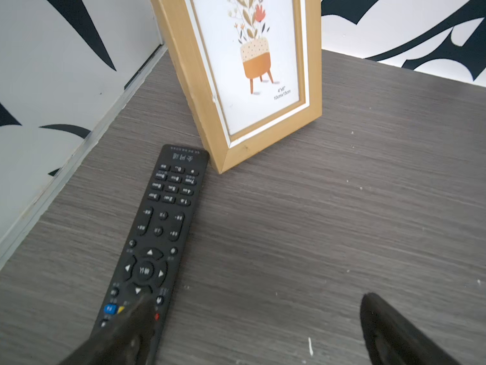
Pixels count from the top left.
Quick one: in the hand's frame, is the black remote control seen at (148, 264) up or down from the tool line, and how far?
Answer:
down: 3.3 centimetres
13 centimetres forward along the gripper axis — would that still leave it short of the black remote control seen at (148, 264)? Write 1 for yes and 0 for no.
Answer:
0
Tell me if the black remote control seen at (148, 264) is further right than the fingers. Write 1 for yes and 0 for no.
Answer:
0
